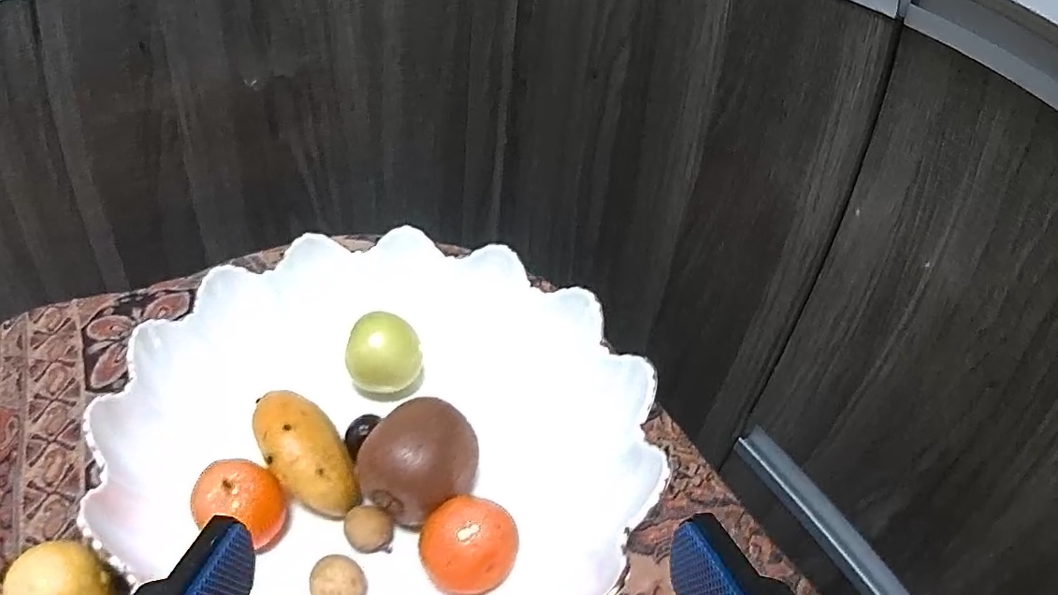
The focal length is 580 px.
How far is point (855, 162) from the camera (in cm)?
26.3
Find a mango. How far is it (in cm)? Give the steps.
Location: (304, 452)
Endpoints: (273, 476), (337, 432)
Apparent size = sqrt((337 - 273)**2 + (476 - 432)**2) = 78 px
Actual size ~ 3.9 cm
Distance from the camera = focal length * actual size / apparent size = 580 * 3.9 / 78 = 29.0 cm
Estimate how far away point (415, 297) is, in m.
0.369
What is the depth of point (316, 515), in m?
0.286
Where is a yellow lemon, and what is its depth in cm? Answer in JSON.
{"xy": [58, 592], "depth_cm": 19.8}
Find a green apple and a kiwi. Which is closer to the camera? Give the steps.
Green apple: at (385, 352), depth ~ 32.4 cm
Kiwi: at (418, 459), depth ~ 25.7 cm
Comparison: 25.7 < 32.4
Closer to the camera: kiwi
